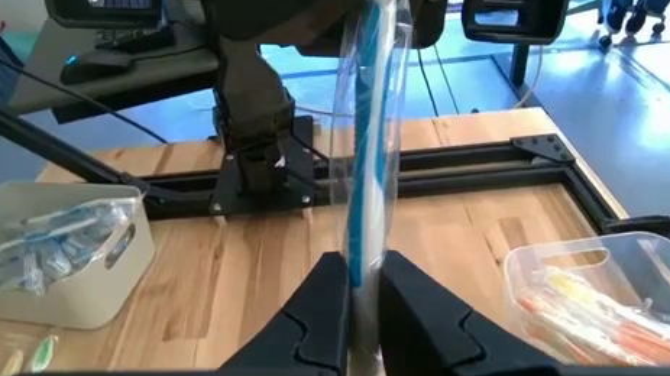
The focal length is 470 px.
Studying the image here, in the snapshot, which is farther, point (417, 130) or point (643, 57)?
point (643, 57)

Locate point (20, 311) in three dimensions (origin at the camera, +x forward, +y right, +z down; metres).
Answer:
(0.453, -0.312, 0.123)

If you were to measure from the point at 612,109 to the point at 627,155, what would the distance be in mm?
407

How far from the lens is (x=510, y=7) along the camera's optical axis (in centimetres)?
18.5

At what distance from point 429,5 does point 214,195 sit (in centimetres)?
46.4

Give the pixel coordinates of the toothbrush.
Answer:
[371, 145]

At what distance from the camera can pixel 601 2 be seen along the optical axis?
2.931m

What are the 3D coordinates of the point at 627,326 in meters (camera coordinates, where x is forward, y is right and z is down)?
(0.328, 0.202, 0.096)

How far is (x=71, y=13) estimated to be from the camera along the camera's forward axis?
150 millimetres

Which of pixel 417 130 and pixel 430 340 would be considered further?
pixel 417 130

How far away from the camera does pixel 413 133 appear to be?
27.02 inches

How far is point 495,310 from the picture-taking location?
0.440m

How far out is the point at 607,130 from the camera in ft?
7.125

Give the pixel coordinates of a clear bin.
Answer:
[631,291]

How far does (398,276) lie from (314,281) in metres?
0.016

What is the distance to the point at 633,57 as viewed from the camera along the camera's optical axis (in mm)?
2731

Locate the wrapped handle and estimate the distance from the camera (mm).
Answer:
(356,268), 93 mm

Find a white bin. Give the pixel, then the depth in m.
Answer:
[38, 252], 0.443 m

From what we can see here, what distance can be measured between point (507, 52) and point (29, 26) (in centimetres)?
319.6

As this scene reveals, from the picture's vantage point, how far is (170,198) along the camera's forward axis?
22.85 inches

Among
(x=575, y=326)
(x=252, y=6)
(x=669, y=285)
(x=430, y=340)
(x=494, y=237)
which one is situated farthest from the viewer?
(x=494, y=237)
